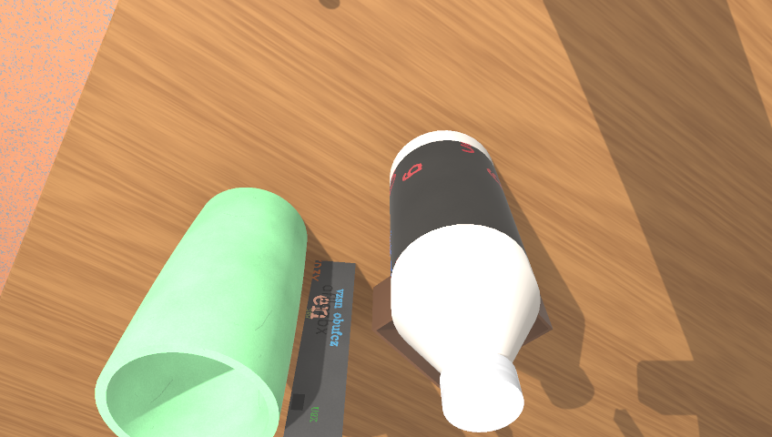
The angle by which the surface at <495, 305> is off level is 60°.
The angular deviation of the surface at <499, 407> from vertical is 90°.
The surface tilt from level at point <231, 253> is 88°.
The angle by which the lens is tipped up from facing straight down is 32°.
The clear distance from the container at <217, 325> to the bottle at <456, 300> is 59 millimeters.
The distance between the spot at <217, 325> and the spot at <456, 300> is 108 millimeters.
